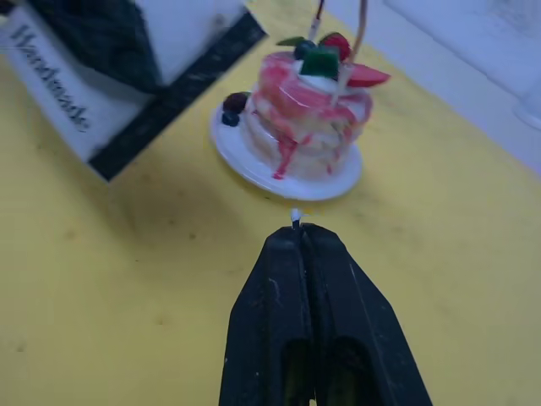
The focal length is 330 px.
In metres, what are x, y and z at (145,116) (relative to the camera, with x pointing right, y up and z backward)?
(-0.046, 0.031, -0.123)

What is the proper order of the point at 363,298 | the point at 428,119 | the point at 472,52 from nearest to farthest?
the point at 363,298
the point at 428,119
the point at 472,52

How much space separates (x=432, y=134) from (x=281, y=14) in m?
0.254

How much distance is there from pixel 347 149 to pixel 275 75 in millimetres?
71

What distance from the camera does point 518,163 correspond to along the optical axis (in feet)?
1.250

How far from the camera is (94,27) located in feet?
0.370

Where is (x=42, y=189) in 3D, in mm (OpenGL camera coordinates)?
(-127, 7, -184)

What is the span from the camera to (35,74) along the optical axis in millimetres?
130

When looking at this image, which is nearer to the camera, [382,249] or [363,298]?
[363,298]

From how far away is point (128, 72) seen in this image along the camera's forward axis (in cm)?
11.5

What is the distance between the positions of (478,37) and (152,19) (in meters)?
0.686

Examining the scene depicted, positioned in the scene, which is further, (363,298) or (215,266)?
(215,266)

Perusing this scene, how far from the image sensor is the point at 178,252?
0.185m

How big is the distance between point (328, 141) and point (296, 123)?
0.023 m

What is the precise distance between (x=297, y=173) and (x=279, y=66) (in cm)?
7.1

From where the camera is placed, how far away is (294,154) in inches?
8.57

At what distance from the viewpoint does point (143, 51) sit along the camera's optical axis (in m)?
0.114

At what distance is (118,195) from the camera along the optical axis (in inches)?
7.68

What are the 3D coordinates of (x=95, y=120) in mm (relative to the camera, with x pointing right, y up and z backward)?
(-67, 31, -126)

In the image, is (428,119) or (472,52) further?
(472,52)

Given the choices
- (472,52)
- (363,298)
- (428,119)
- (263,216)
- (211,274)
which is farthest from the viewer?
(472,52)

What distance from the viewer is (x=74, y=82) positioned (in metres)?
0.126

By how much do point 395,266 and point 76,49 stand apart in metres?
0.214
